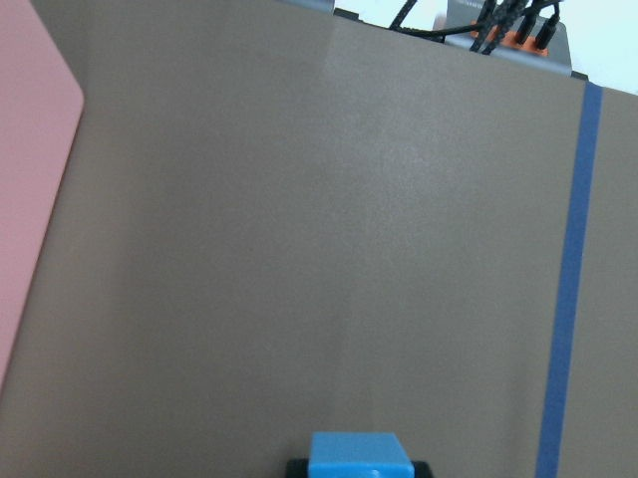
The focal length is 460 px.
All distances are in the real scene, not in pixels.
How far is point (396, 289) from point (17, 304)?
0.158 m

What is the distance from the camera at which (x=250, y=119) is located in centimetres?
22.2

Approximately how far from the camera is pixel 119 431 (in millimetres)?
190

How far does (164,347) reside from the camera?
198 mm

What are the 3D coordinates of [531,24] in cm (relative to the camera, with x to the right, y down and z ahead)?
(14.3, -14.4, 31.0)

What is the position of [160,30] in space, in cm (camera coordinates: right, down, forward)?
(-7.8, -10.2, 22.6)

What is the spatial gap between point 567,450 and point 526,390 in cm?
3.1

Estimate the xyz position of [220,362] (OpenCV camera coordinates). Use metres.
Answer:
(-0.043, 0.054, 0.199)

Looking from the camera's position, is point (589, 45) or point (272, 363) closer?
point (272, 363)

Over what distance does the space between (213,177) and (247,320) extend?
6.8cm

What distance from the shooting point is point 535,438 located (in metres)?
0.206

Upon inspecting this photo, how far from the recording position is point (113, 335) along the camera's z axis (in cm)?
19.7

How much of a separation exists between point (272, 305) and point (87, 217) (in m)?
0.091

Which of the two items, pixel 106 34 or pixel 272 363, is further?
pixel 106 34

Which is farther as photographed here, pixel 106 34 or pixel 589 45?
pixel 589 45

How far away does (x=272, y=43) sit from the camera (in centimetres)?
23.1

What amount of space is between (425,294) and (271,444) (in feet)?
0.310

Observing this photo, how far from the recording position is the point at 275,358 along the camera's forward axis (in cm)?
20.2

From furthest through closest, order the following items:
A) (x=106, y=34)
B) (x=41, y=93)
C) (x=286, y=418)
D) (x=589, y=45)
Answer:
(x=589, y=45) → (x=106, y=34) → (x=286, y=418) → (x=41, y=93)

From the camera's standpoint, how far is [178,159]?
21.5cm

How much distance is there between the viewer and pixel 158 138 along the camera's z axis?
0.707 ft

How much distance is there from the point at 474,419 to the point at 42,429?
0.599 ft

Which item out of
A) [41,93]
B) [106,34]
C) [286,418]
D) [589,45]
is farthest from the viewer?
[589,45]
